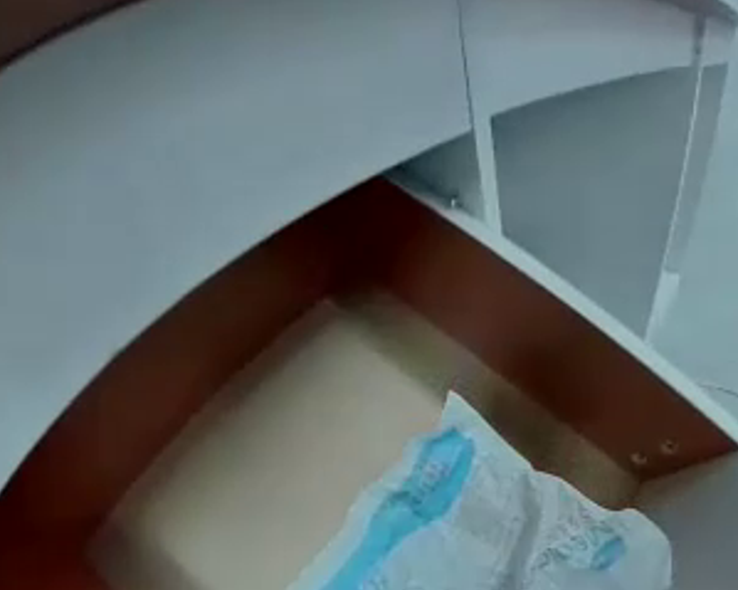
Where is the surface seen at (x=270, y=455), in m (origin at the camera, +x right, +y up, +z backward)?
(-0.073, -0.104, -0.254)

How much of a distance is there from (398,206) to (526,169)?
0.657m

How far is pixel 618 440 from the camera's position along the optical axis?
18.3 centimetres

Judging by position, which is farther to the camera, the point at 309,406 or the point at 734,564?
the point at 309,406

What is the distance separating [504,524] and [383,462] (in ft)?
0.469

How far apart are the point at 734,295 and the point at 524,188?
2.764 feet

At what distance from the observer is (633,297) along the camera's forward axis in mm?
708

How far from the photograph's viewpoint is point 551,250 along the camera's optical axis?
82.7 cm

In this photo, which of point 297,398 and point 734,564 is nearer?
point 734,564

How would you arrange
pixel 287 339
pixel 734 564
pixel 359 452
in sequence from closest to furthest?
pixel 734 564
pixel 359 452
pixel 287 339

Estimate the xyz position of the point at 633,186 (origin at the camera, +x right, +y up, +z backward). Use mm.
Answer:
(455, 236, -594)

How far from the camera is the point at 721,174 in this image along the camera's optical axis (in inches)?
41.48

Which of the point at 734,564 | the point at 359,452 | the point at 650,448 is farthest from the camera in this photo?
the point at 359,452

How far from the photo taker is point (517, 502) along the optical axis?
0.109 metres

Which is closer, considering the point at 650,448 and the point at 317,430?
the point at 650,448

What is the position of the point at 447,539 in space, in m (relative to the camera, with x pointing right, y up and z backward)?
(0.022, -0.082, -0.108)

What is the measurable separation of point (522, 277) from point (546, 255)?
2.447 feet

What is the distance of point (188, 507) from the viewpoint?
24.1 cm

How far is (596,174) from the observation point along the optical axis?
0.646 meters

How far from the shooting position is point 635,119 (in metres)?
0.534

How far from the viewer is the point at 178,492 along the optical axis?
0.248m

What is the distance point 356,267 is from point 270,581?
0.225m

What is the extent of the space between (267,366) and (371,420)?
0.089 metres
